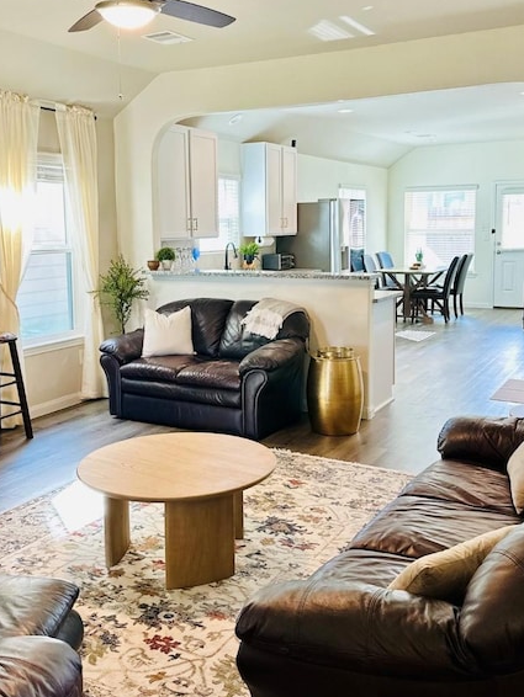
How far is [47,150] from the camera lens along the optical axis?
18.1 feet

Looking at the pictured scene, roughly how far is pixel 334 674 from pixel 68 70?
15.6 feet

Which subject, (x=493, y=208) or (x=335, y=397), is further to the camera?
(x=493, y=208)

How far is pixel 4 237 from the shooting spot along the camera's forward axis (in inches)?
199

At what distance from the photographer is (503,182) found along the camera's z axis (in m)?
11.5

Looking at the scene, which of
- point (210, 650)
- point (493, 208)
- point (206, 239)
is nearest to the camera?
point (210, 650)

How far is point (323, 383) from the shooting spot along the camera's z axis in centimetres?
501

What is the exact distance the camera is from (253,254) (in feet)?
23.3

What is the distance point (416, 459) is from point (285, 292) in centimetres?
178

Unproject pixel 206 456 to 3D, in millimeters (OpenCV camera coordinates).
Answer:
(-260, 499, 3274)

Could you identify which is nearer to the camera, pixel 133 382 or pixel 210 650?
pixel 210 650

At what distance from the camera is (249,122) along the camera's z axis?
295 inches

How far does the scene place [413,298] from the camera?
34.2ft

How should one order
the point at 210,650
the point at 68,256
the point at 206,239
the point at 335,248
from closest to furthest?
1. the point at 210,650
2. the point at 68,256
3. the point at 206,239
4. the point at 335,248

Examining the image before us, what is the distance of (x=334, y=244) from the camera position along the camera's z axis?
879cm

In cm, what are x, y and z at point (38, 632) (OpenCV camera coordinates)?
(-61, 77, 194)

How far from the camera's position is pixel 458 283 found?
10.7 m

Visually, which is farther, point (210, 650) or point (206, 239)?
point (206, 239)

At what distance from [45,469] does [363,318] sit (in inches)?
99.8

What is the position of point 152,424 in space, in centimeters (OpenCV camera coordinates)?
(-84, 57, 534)

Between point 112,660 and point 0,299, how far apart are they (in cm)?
329

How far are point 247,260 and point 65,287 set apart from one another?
1.98 meters

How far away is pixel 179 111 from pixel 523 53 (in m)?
2.74
